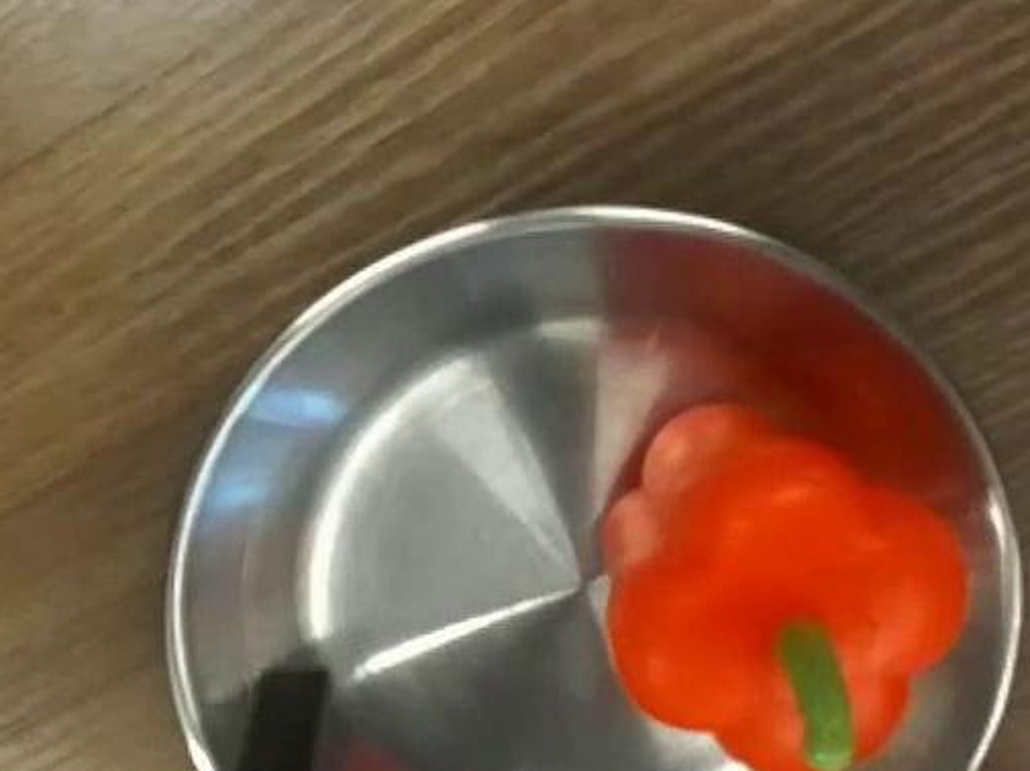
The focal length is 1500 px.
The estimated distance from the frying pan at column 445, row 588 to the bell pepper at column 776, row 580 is 7.9cm.
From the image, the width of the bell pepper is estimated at 4.3cm.
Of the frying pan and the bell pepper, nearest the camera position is the bell pepper.
